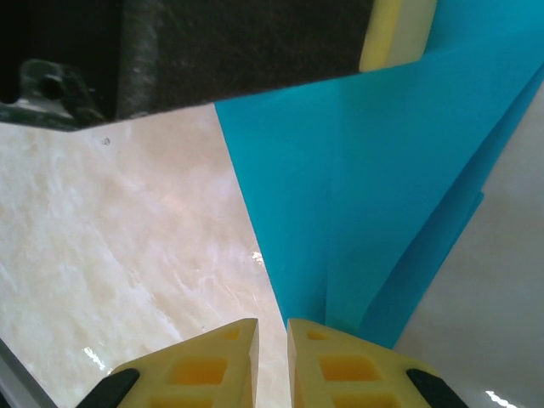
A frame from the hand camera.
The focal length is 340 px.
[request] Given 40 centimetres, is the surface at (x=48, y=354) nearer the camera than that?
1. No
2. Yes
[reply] 2. Yes
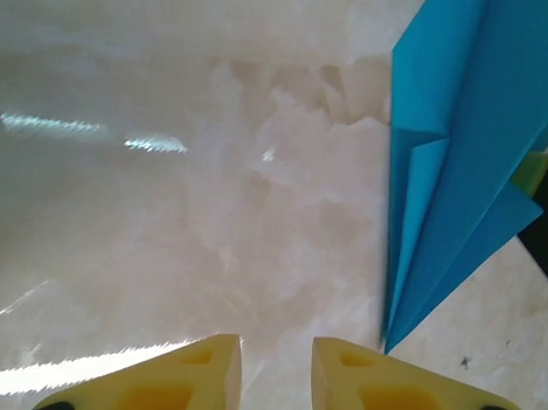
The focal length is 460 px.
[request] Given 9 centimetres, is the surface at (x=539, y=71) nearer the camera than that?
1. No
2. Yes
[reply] 1. No
